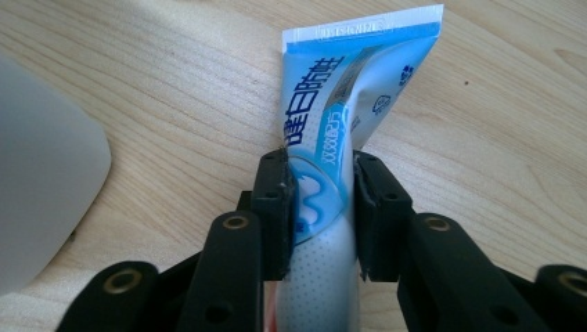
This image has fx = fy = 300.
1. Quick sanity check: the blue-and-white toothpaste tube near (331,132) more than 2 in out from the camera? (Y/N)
Y
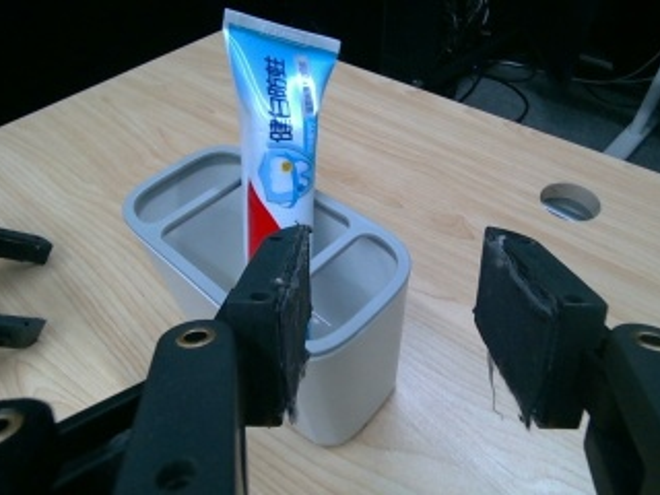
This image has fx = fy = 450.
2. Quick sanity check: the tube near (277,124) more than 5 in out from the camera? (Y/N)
Y
